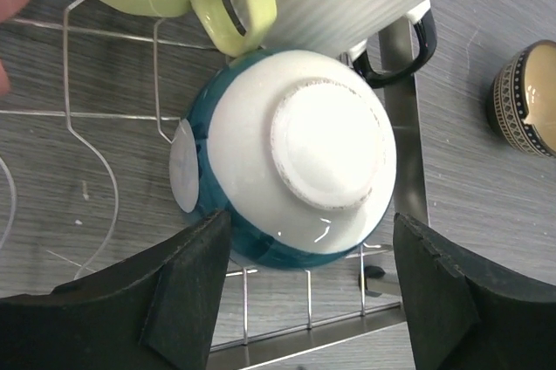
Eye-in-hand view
To tow the bowl seen at (537, 107) toward the nearer side edge of the picture, do you pull it left?
Answer:
No
Which side of the bowl seen at (537, 107) do I nudge, left or right, so it ends up farther from the middle of the image?
Answer:
Left
